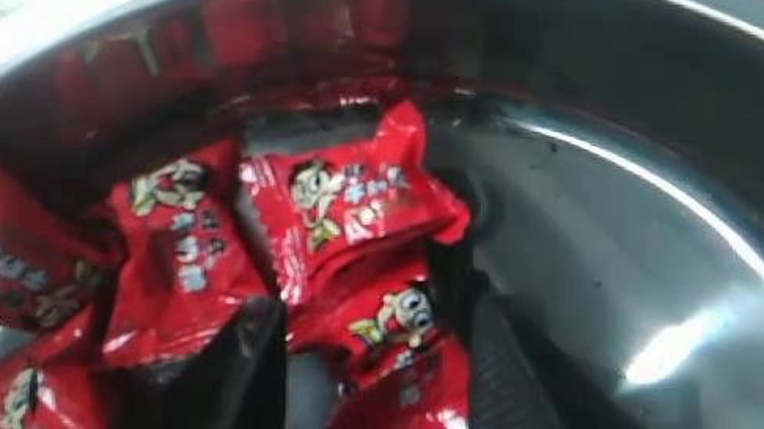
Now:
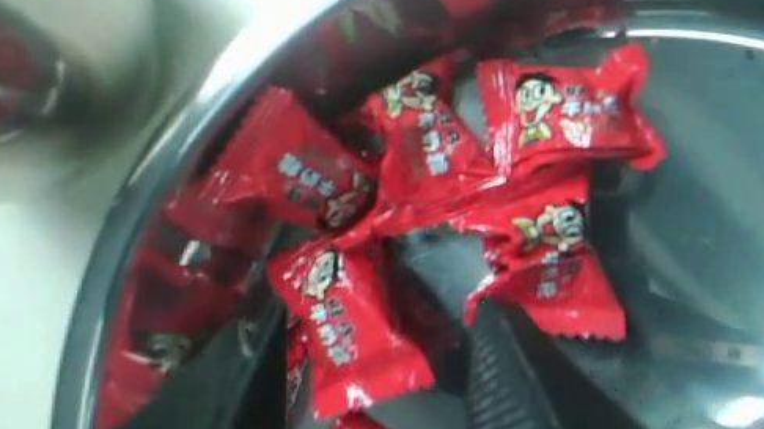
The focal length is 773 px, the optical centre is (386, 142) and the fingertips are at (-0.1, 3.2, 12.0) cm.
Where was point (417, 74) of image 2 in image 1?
[184, 163]
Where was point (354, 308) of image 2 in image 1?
out of view
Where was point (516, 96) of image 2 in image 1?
[292, 193]
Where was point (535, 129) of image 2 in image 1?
[321, 229]
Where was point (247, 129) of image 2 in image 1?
out of view
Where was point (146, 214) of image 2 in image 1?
out of view
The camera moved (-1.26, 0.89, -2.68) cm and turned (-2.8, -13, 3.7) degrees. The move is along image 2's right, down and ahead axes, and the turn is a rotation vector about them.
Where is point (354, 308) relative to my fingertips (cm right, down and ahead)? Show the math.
Match in image 1: out of view, so can't triangulate
Estimated depth ≈ 16.3 cm
Right of the camera = (x - centre x) × depth / focal length = (354 - 386) × 16.3 / 773 = -0.7 cm
Down from the camera = (y - centre y) × depth / focal length = (308 - 142) × 16.3 / 773 = 3.5 cm
From the fingertips = (right, down, depth) - fingertips = (-0.7, 3.5, 16.3) - (-0.1, 3.2, 12.0) = (-0.6, 0.3, 4.3) cm
Would the fingertips close on that exact spot? no
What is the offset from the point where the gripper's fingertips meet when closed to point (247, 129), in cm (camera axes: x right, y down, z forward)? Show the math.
Match in image 1: out of view, so can't triangulate
Estimated depth ≈ 15.3 cm
Right of the camera = (x - centre x) × depth / focal length = (247 - 386) × 15.3 / 773 = -2.8 cm
Down from the camera = (y - centre y) × depth / focal length = (129 - 142) × 15.3 / 773 = -0.3 cm
From the fingertips = (right, down, depth) - fingertips = (-2.8, -0.3, 15.3) - (-0.1, 3.2, 12.0) = (-2.7, -3.5, 3.3) cm
Would the fingertips close on that exact spot? no
